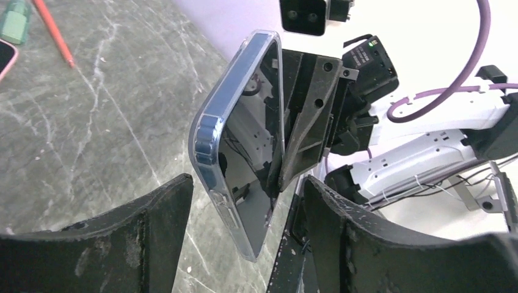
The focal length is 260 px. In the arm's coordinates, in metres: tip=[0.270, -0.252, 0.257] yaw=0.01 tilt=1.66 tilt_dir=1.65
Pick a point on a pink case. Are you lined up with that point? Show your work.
Pink case: pixel (15, 56)
Spot straight below the gripper: (247, 179)
Offset right in the picture ≈ -0.207 m
Offset up in the picture ≈ 0.217 m
Picture right, in the arm's axes = (cos(yaw), sin(yaw)) = (cos(0.01), sin(0.01)) = (1.000, 0.010)
Picture up, in the arm's axes = (-sin(yaw), cos(yaw)) = (-0.010, 1.000)
Move = offset right × picture right + offset up × picture up = -0.207 × (1.000, 0.010) + 0.217 × (-0.010, 1.000) = (-0.209, 0.215) m
Goal = tip + move = (0.270, -0.252) + (-0.209, 0.215) = (0.061, -0.037) m
Length of the move = √((-0.209)² + 0.215²) = 0.300 m
Lined up (within 0.02 m)? 0.300 ≥ 0.02, so no
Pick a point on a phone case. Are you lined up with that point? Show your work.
Phone case: pixel (211, 117)
Spot straight below the gripper: (247, 179)
Offset right in the picture ≈ -0.047 m
Offset up in the picture ≈ -0.024 m (measured in the arm's xy plane; from this camera angle, the point appears above the landing spot)
Picture right, in the arm's axes = (cos(yaw), sin(yaw)) = (cos(0.01), sin(0.01)) = (1.000, 0.010)
Picture up, in the arm's axes = (-sin(yaw), cos(yaw)) = (-0.010, 1.000)
Move = offset right × picture right + offset up × picture up = -0.047 × (1.000, 0.010) + (-0.024) × (-0.010, 1.000) = (-0.047, -0.024) m
Goal = tip + move = (0.270, -0.252) + (-0.047, -0.024) = (0.223, -0.276) m
Length of the move = √((-0.047)² + (-0.024)²) = 0.053 m
Lined up (within 0.02 m)? 0.053 ≥ 0.02, so no
